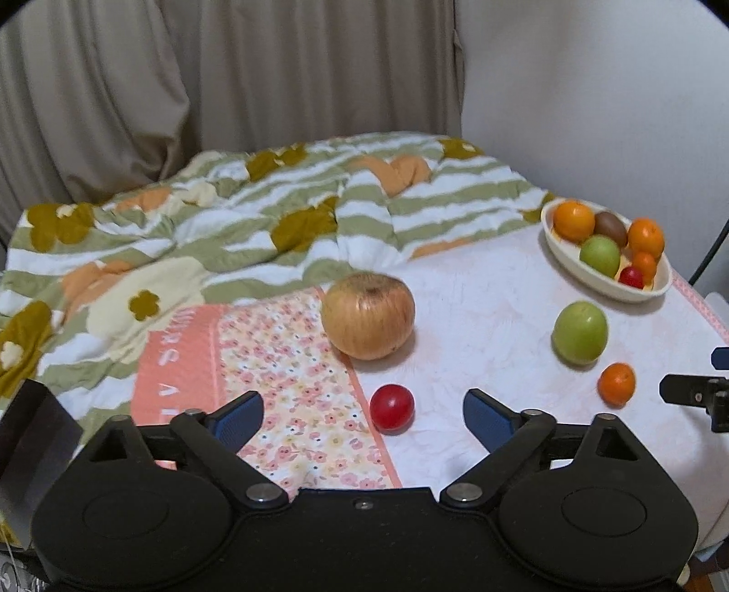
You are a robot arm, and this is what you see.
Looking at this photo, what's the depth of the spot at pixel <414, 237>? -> approximately 28.2 inches
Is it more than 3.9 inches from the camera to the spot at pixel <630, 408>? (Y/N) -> Y
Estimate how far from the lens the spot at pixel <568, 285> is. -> approximately 13.0 inches
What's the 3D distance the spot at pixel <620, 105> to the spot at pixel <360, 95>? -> approximately 38.9 inches
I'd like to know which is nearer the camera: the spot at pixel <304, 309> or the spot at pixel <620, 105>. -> the spot at pixel <304, 309>
